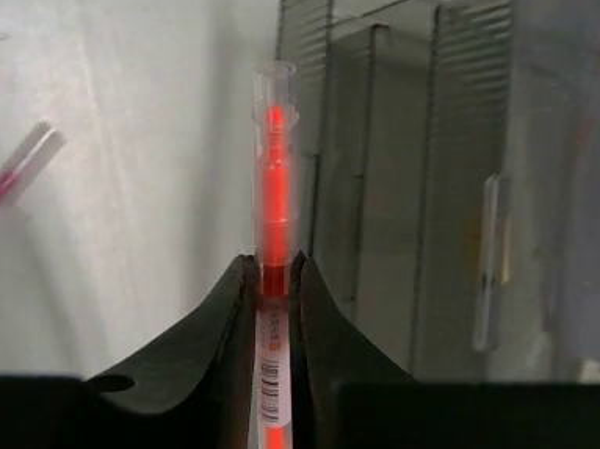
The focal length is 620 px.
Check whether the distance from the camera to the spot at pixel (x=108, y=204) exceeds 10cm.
Yes.
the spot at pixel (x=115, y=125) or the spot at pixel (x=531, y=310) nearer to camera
The spot at pixel (x=115, y=125).
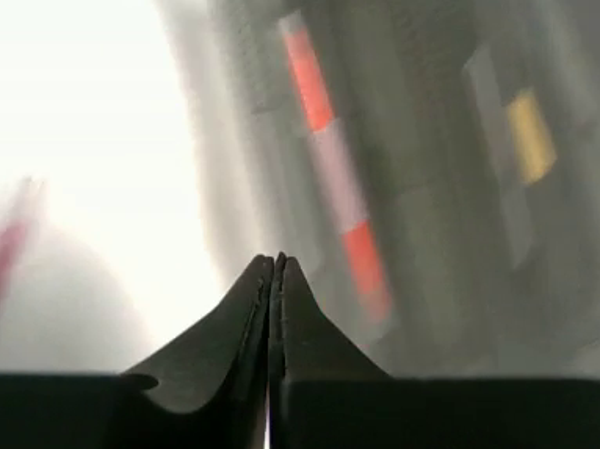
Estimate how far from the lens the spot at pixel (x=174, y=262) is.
About 32.0cm.
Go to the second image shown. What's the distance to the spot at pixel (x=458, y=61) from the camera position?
About 21.4cm.
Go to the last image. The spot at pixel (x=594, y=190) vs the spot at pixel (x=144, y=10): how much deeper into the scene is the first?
About 6.6cm.
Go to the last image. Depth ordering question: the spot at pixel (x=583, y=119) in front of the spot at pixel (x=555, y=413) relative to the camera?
No.
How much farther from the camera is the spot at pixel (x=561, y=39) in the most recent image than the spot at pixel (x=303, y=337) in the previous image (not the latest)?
27.3cm.
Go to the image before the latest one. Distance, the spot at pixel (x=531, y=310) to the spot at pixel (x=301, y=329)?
About 38.3cm.
